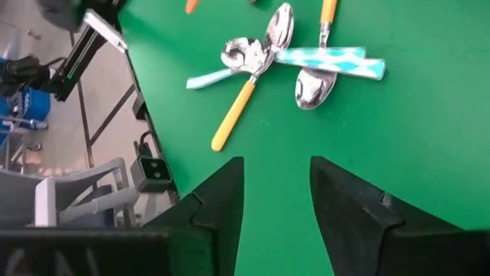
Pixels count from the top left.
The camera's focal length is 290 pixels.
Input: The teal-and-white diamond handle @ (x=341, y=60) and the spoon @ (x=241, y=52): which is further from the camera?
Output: the spoon
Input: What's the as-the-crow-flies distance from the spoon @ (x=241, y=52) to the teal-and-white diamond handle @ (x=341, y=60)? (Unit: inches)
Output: 5 inches
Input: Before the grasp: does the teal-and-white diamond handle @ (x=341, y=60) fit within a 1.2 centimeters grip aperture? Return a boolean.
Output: false
